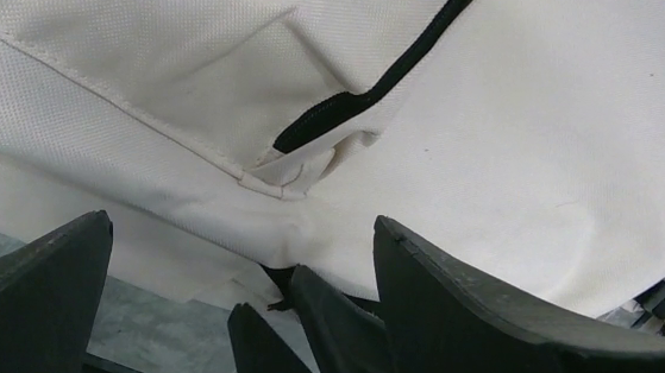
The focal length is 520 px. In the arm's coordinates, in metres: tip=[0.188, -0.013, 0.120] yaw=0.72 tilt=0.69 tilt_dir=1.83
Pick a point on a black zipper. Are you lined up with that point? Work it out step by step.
Black zipper: pixel (345, 106)
Spot straight below the gripper: (217, 197)
Offset right in the image ≈ 0.038 m
Offset up in the image ≈ 0.032 m
Image right, in the arm's axes = (cos(yaw), sin(yaw)) = (cos(0.72), sin(0.72)) = (0.752, 0.659)
Image up, in the arm's axes = (-sin(yaw), cos(yaw)) = (-0.659, 0.752)
Move = offset right × image right + offset up × image up = 0.038 × (0.752, 0.659) + 0.032 × (-0.659, 0.752) = (0.007, 0.049) m
Goal = tip + move = (0.188, -0.013) + (0.007, 0.049) = (0.195, 0.036) m
Distance to move = √(0.007² + 0.049²) = 0.049 m
Lined up (within 0.02 m)? 0.049 ≥ 0.02, so no
